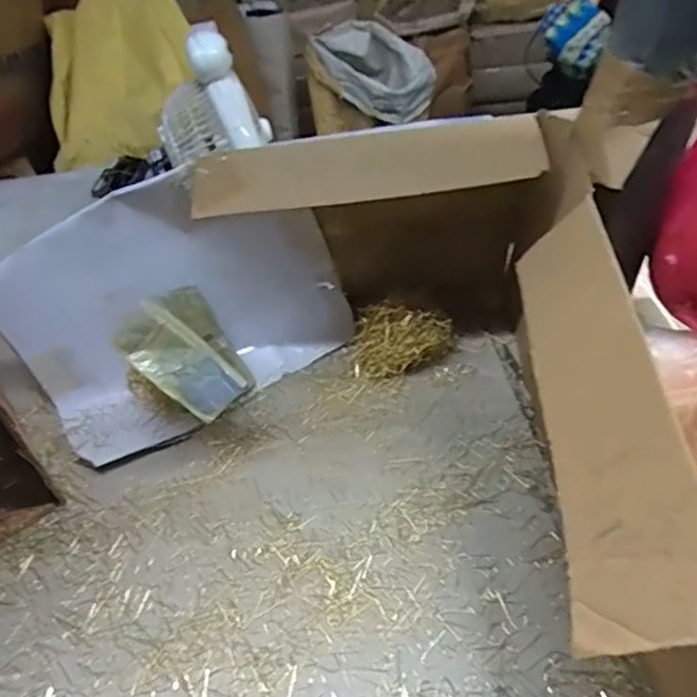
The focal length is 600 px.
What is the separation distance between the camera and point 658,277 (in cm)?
59.6

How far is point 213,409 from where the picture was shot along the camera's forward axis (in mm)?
614

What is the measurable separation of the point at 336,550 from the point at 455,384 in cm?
25.5

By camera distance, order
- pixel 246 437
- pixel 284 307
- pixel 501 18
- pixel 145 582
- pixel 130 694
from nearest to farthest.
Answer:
pixel 130 694 < pixel 145 582 < pixel 246 437 < pixel 284 307 < pixel 501 18

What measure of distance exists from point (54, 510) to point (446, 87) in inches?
75.59

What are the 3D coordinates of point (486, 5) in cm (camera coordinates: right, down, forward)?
(48.6, -121.8, 218.5)

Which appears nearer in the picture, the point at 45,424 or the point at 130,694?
the point at 130,694

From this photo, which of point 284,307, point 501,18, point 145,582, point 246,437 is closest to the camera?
point 145,582

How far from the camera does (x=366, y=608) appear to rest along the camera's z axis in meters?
0.546

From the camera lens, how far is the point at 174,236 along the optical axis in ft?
2.278

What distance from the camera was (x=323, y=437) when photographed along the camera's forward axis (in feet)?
2.249

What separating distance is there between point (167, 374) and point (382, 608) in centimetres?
30.4

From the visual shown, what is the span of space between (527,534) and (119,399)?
48.7 centimetres

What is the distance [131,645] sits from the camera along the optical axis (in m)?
0.530

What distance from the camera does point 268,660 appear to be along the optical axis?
0.518 metres

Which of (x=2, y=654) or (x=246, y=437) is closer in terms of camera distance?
(x=2, y=654)

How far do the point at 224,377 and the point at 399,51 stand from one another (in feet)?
4.870

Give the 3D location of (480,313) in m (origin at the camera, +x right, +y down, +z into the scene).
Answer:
(0.174, -0.046, 0.808)

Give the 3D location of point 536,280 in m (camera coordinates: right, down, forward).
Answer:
(0.165, -0.060, 0.544)

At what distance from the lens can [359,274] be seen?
77.5cm

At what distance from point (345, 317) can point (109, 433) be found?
32.5cm

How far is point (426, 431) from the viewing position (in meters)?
0.685

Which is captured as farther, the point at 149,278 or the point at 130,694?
the point at 149,278
